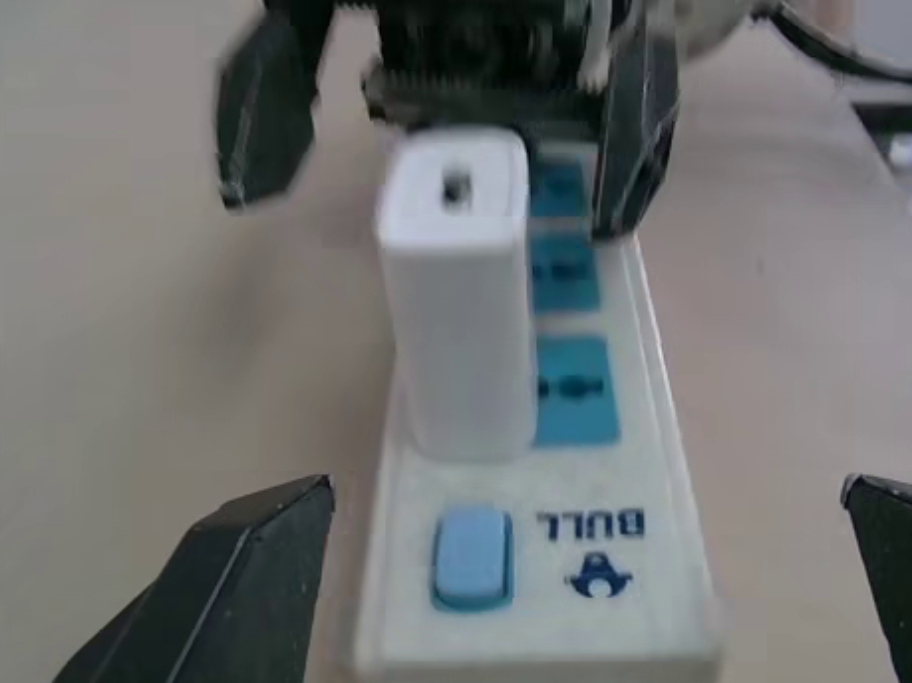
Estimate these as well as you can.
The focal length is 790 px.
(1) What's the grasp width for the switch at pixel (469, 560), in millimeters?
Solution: My estimate is 13 millimeters.
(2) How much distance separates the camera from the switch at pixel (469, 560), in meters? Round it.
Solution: 0.12 meters from the camera.
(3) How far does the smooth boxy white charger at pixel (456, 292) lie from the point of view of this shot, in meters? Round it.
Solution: The depth is 0.12 meters.
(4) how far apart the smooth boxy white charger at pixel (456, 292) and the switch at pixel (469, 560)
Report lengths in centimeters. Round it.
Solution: Just about 4 centimeters.
